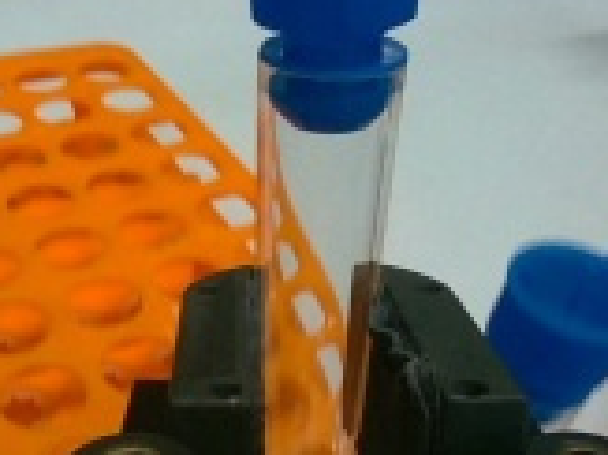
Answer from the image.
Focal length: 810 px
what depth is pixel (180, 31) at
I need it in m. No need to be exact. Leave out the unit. 0.43
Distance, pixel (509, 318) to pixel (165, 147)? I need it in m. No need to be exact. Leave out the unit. 0.17
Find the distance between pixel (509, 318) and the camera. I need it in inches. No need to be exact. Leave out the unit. 4
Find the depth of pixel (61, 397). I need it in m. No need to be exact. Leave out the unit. 0.16
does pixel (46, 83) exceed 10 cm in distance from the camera Yes.
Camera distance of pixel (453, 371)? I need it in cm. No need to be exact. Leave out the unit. 8
